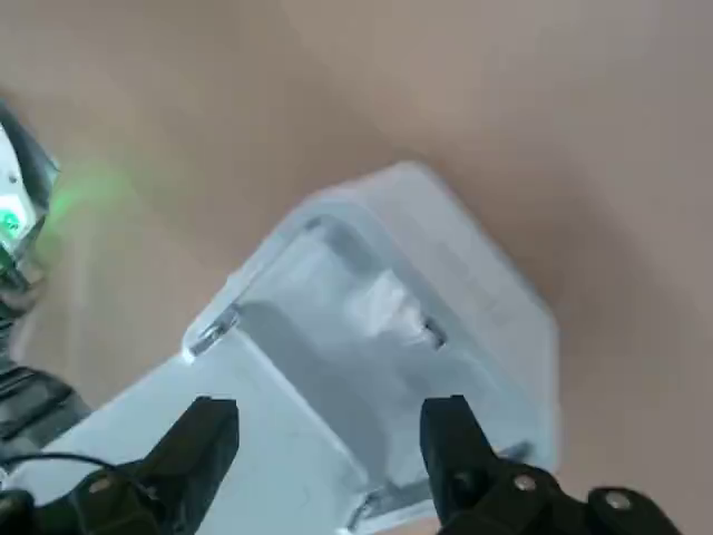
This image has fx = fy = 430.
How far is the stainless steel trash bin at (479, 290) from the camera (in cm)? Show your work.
Actual size ≈ 15.5 cm
Edges: (219, 289), (432, 510)
Apparent size = √((432 − 219)² + (510 − 289)²) = 307 px
Depth = focal length × actual size ÷ apparent size = 430 × 15.5 ÷ 307 = 21.7 cm
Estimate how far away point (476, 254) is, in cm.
22.9
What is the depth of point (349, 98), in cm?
27.2
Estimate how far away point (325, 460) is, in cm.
24.9
